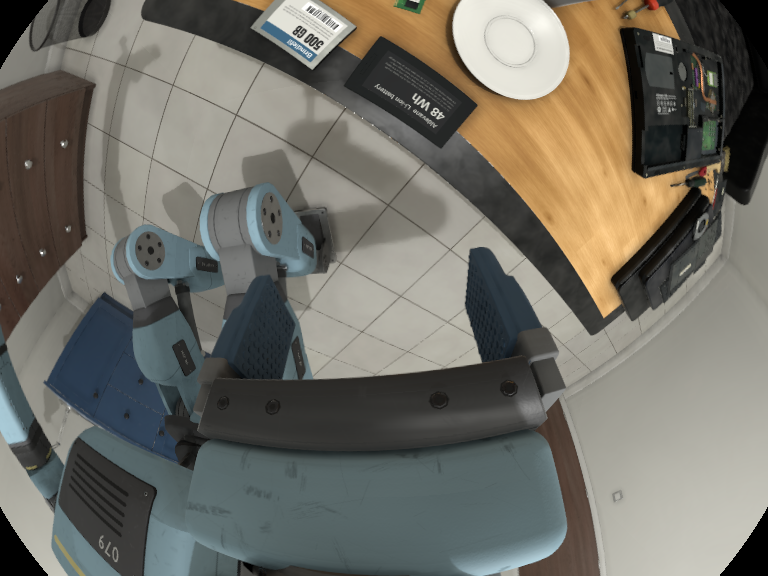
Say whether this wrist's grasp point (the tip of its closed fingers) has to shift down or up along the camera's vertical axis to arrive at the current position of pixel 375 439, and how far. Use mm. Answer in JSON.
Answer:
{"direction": "down", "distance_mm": 33}

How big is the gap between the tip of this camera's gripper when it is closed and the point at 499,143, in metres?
0.280

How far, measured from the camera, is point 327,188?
82.1 cm

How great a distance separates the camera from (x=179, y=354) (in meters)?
0.484

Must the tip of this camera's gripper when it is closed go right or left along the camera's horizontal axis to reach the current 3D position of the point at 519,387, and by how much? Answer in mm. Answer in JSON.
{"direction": "right", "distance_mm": 40}

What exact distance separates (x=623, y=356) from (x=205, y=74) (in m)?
3.178

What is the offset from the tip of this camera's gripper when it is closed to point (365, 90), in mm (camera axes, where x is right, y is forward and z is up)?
(-14, 100, 213)

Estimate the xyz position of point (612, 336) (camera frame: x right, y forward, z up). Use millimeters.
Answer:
(1760, 1497, -373)

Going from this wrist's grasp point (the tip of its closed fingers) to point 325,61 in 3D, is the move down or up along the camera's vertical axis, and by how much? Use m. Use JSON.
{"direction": "up", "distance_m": 0.250}

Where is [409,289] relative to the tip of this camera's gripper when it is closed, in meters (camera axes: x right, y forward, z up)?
(0.114, 0.993, -0.005)

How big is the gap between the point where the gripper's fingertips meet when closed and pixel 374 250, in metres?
0.871

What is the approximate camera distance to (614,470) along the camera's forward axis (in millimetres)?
1208

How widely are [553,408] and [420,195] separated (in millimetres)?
2416

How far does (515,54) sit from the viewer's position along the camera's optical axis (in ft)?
0.640

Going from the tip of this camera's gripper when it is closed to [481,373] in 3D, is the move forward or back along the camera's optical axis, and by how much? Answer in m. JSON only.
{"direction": "back", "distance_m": 0.069}

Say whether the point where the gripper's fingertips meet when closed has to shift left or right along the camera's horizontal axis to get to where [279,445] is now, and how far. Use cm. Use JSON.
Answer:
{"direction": "left", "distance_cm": 2.0}

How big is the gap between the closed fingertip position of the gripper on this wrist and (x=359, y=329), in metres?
1.184

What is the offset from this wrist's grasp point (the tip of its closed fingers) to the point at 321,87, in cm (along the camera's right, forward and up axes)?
(-6.4, 10.3, 22.6)

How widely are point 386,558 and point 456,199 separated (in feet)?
3.050

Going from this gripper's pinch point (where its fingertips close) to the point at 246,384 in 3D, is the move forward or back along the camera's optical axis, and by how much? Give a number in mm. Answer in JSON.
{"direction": "back", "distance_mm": 63}
